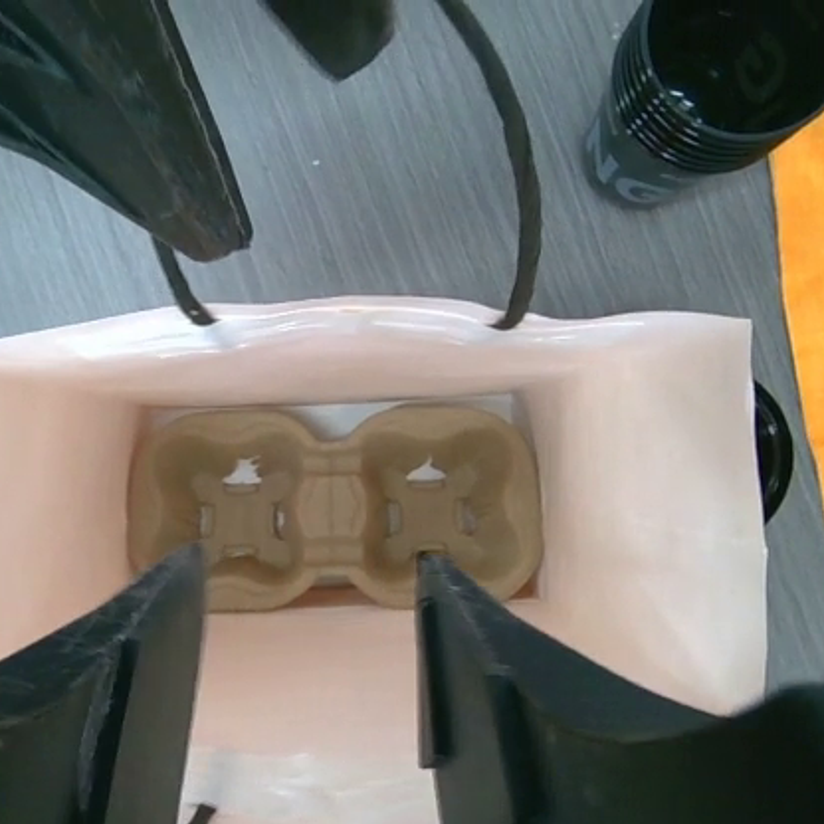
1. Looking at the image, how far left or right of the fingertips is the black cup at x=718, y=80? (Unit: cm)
Right 20.2 cm.
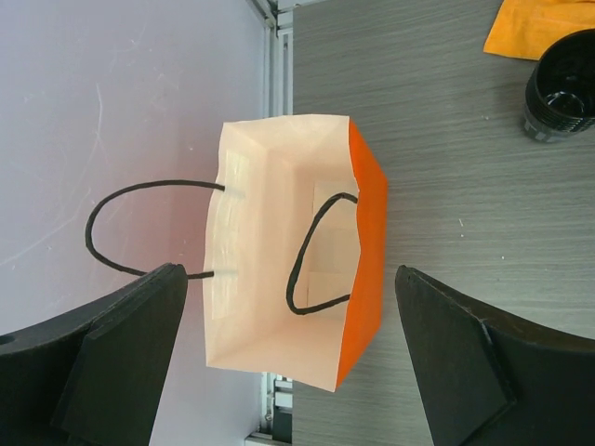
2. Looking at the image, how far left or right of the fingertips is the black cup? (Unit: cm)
Right 31.0 cm.
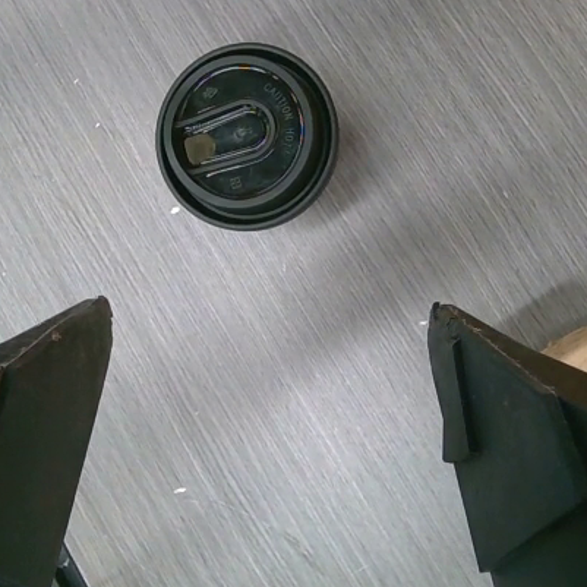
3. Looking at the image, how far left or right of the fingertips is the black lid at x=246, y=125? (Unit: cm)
Left 1.1 cm.
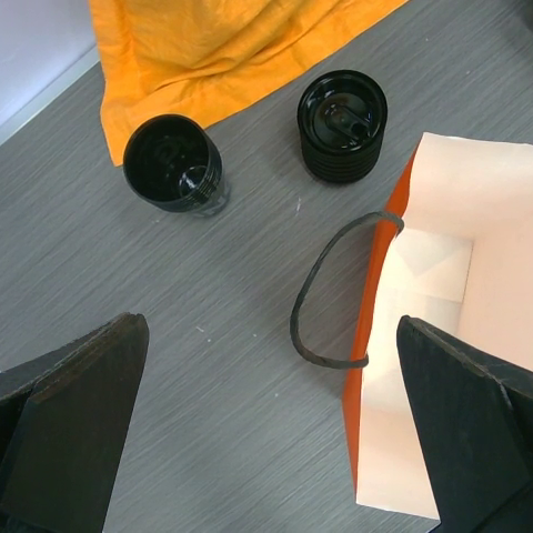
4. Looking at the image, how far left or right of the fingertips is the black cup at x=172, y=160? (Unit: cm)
Left 11.4 cm.
